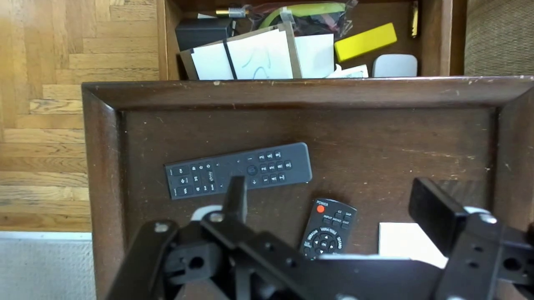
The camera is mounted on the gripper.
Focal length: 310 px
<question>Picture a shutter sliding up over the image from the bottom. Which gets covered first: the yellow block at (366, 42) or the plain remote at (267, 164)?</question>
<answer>The plain remote.</answer>
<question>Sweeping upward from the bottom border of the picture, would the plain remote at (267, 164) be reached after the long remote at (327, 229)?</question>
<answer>Yes.</answer>
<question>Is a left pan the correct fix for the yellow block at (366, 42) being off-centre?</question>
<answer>No.</answer>
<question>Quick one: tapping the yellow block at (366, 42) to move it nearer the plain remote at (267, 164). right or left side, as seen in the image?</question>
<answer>Right.</answer>
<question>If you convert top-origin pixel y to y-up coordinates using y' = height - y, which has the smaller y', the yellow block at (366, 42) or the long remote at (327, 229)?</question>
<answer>The long remote.</answer>
